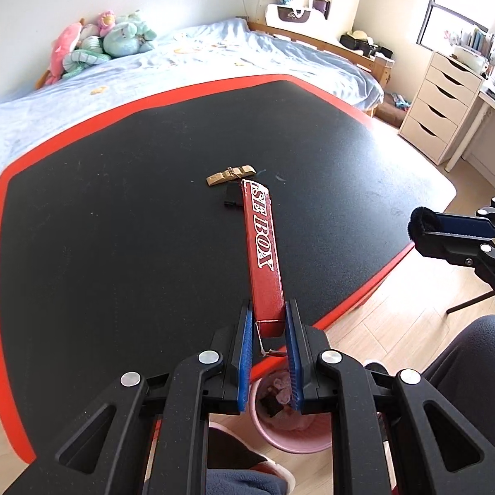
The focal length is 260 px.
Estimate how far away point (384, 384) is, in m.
0.070
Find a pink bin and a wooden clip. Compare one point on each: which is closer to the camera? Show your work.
Pink bin: at (315, 439), depth ≈ 39.3 cm
Wooden clip: at (229, 174), depth ≈ 28.9 cm
Compare the depths: 28.9 < 39.3
Answer: wooden clip
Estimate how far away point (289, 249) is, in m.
0.248
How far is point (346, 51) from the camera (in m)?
0.850
